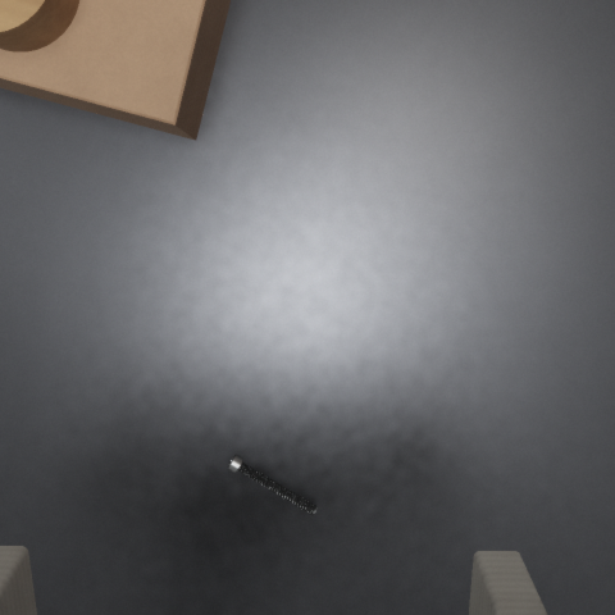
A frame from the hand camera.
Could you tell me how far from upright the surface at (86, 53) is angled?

90°

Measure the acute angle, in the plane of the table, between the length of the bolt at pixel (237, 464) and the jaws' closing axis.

31°

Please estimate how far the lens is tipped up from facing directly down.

7°

